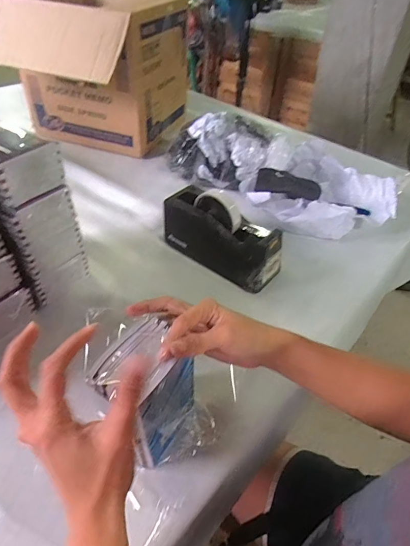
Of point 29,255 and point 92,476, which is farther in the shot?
point 29,255

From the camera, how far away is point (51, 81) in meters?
0.81

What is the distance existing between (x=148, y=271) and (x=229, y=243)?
14.3 cm

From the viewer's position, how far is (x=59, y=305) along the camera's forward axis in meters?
0.56

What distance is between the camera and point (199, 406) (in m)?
0.44

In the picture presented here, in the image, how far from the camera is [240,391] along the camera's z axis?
47.3cm

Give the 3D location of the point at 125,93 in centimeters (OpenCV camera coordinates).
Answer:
(-16.6, -37.5, 77.2)

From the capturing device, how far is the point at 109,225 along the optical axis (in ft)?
2.30

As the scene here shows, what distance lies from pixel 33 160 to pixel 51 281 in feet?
0.59

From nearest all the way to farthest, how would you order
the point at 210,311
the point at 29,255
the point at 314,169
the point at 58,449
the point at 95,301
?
the point at 58,449 < the point at 210,311 < the point at 29,255 < the point at 95,301 < the point at 314,169

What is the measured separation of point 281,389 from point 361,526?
20.2 centimetres

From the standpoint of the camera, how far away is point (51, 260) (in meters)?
0.52

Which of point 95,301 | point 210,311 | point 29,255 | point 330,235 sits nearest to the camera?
point 210,311

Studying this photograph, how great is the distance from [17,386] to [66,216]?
0.978 feet

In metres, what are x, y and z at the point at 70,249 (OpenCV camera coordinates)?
(-0.197, -0.034, 0.543)

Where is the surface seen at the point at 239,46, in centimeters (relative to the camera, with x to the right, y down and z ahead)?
(17.6, -116.3, 189.0)

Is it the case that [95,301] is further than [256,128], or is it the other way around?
[256,128]

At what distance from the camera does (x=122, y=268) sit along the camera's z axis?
0.62 metres

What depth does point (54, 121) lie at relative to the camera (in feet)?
2.88

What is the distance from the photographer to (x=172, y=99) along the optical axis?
2.987 feet

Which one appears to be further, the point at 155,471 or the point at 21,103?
the point at 21,103

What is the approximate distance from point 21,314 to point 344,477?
0.51 metres

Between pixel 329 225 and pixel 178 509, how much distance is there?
504 millimetres
